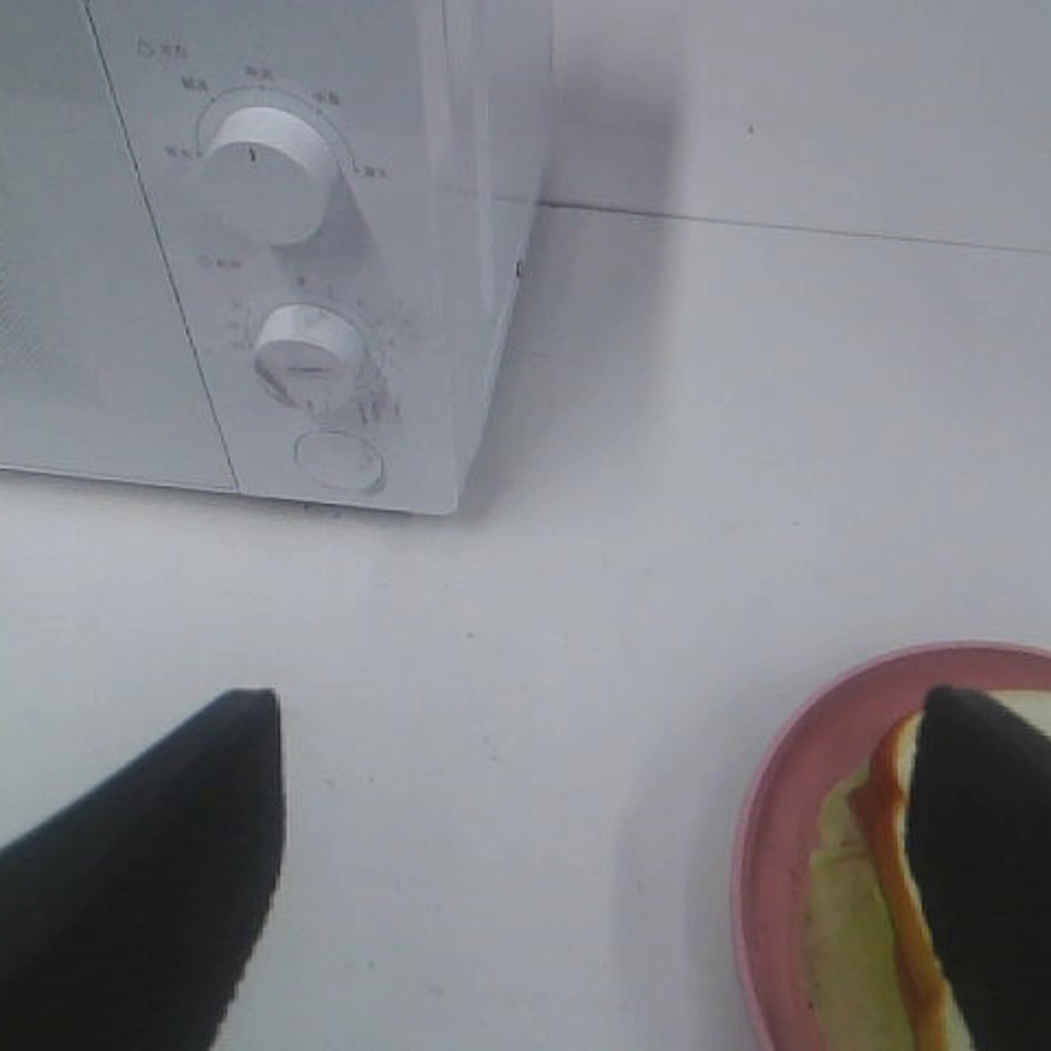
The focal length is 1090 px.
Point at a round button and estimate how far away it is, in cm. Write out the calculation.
Location: (268, 174)
Edge pixels: (241, 233), (298, 118)
Apparent size = sqrt((298 - 241)^2 + (233 - 118)^2) = 128 px
Physical size ≈ 4.0 cm
Distance from the camera = focal length * physical size / apparent size = 1090 * 4.0 / 128 = 34.1 cm
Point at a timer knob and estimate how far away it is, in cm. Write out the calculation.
Location: (312, 355)
Edge pixels: (257, 337), (357, 377)
Apparent size = sqrt((357 - 257)^2 + (377 - 337)^2) = 108 px
Physical size ≈ 3.5 cm
Distance from the camera = focal length * physical size / apparent size = 1090 * 3.5 / 108 = 35.3 cm
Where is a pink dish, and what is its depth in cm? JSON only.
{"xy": [828, 738], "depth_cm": 39.2}
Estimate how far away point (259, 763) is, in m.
0.11
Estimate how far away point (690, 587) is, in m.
0.46
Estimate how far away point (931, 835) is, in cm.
11.6
